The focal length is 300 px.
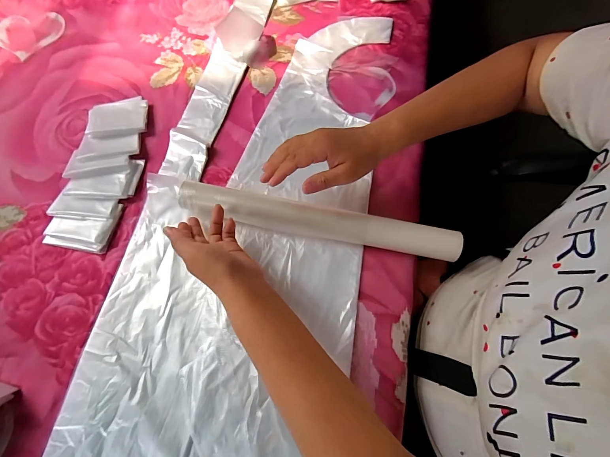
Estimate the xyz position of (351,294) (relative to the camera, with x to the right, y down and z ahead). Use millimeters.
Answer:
(58, 83, 377)

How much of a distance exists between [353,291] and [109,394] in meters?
0.301

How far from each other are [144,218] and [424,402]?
431 mm

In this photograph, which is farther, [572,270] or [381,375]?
[381,375]

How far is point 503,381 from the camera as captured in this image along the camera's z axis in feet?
0.741

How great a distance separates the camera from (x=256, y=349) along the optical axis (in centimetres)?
25.4

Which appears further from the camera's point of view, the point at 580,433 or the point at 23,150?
the point at 23,150

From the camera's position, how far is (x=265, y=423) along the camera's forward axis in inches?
12.63

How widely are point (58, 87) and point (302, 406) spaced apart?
60.3 cm

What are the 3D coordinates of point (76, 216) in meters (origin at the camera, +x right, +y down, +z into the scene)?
(-0.305, -0.016, 0.397)

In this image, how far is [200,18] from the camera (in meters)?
0.549

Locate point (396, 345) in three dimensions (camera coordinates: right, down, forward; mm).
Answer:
(109, 141, 358)

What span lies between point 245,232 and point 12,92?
452mm

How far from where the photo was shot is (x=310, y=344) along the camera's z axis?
0.902 ft

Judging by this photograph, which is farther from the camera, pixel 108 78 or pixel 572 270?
pixel 108 78

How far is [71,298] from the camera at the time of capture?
0.372 metres

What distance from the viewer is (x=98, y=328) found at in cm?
35.4

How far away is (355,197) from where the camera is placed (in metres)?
0.418

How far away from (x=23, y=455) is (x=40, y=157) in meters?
0.381

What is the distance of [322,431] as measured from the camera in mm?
215

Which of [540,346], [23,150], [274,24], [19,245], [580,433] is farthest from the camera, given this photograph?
[274,24]

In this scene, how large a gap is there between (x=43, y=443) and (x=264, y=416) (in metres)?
0.238

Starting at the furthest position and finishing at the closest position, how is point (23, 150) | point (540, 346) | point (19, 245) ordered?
1. point (23, 150)
2. point (19, 245)
3. point (540, 346)
